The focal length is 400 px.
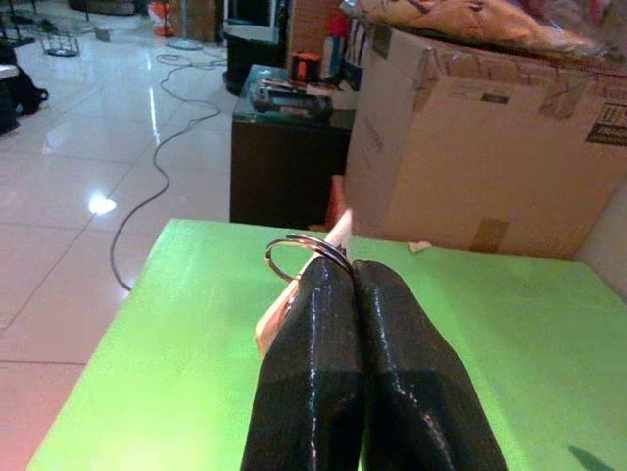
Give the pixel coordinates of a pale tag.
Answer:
(337, 227)

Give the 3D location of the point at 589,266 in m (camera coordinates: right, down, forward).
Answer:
(0.412, 0.044, 0.585)

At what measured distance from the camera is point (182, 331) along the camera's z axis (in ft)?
1.22

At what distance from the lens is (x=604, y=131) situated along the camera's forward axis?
490 mm

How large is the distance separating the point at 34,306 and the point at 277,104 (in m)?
0.79

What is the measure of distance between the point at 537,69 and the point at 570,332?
0.31 meters

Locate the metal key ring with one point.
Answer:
[293,257]

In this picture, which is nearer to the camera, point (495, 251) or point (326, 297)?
point (326, 297)

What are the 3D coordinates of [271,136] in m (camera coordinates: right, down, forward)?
(-0.093, -0.215, 0.852)

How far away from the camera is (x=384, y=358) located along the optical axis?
6.3 cm

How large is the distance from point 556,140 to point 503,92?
0.10m

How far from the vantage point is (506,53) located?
499mm

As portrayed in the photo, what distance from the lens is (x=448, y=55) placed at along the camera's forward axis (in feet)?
1.44

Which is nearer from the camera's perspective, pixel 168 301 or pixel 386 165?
pixel 168 301

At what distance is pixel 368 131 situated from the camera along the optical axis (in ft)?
2.16

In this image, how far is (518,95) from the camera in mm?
462

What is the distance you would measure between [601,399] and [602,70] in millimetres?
373

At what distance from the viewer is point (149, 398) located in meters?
0.31

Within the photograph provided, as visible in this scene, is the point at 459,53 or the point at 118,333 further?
the point at 459,53
